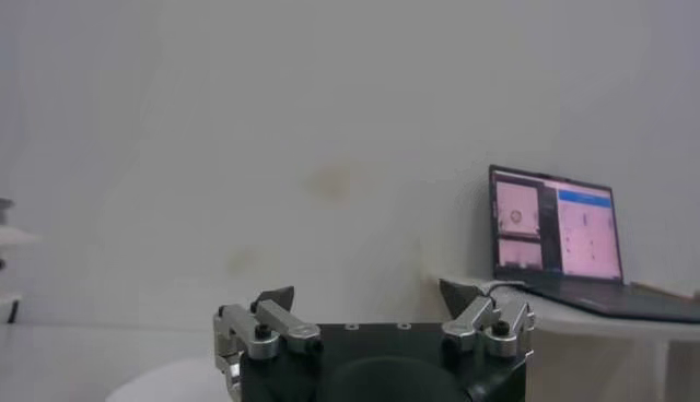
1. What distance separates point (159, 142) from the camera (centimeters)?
68 cm.
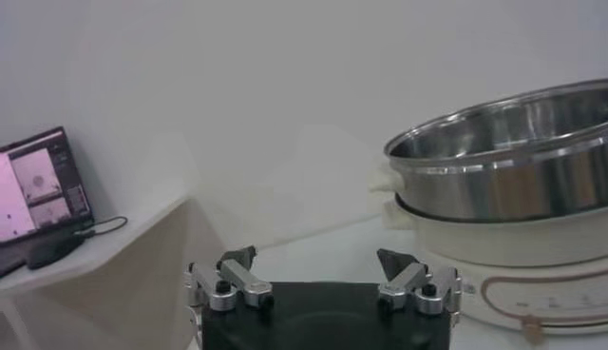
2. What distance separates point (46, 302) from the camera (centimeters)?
98 cm.
